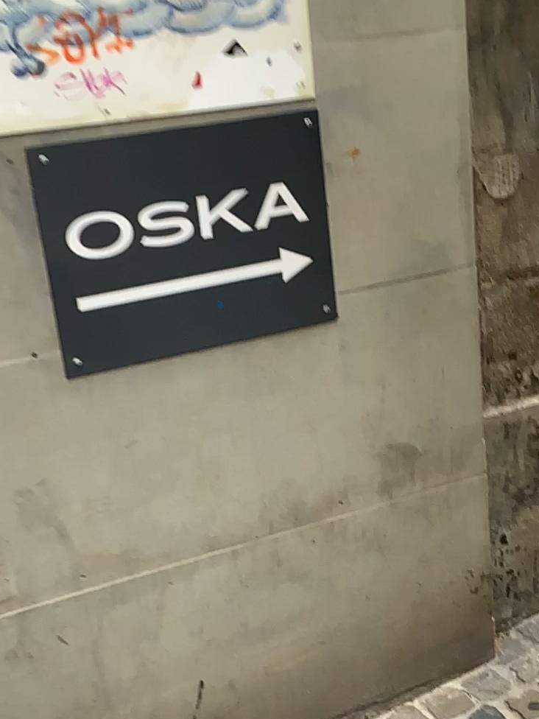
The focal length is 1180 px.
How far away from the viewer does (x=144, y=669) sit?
2.29m

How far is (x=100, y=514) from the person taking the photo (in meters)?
2.19

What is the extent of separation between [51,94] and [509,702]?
156 centimetres

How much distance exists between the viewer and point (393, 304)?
239 cm

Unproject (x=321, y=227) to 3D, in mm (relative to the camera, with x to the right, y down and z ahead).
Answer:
(101, -253, 2287)

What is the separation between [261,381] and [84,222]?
47 centimetres

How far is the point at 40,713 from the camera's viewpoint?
2.20 metres

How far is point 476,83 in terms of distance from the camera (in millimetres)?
2509

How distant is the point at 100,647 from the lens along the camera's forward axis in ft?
7.34

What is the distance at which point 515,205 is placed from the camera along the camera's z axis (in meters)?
2.60

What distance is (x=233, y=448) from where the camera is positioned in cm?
229

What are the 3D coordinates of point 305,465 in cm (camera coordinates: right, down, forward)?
(7, 21, 237)

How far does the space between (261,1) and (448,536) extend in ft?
3.89

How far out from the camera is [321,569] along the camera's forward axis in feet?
7.98

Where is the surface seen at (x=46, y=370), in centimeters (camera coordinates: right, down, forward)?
(-40, 2, 209)
